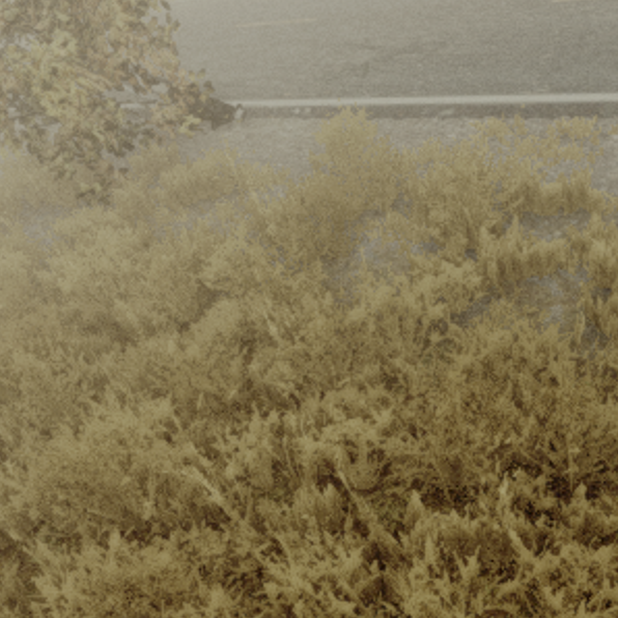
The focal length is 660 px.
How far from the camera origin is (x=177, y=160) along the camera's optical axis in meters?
8.61

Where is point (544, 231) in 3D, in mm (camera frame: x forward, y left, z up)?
(5493, -1944, 598)

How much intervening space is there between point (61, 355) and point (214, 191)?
111 inches

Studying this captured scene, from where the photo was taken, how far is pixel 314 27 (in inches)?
480

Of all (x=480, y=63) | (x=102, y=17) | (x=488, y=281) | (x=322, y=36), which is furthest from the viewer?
(x=322, y=36)

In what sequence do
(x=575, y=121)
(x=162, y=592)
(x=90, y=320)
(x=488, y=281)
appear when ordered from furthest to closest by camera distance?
1. (x=575, y=121)
2. (x=90, y=320)
3. (x=488, y=281)
4. (x=162, y=592)

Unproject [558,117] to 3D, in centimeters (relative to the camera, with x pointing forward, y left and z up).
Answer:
(734, -268, 196)

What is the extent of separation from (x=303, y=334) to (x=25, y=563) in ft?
7.24

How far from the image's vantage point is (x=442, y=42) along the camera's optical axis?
9905 millimetres

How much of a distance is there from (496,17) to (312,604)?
31.8ft

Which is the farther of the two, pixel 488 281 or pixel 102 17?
pixel 102 17

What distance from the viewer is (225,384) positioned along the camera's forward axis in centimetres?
406

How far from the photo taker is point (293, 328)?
4943 millimetres

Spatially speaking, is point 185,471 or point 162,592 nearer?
point 162,592

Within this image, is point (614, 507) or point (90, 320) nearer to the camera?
point (614, 507)

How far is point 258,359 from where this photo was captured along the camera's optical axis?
4.96 meters

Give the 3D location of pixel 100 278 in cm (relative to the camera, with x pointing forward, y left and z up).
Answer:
(599, 173, 18)

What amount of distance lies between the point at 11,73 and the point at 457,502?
6574 mm

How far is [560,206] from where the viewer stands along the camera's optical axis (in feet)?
19.0

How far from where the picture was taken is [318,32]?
468 inches

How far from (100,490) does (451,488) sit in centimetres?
197

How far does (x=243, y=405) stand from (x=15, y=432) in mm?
1636

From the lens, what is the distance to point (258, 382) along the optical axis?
4.60 metres
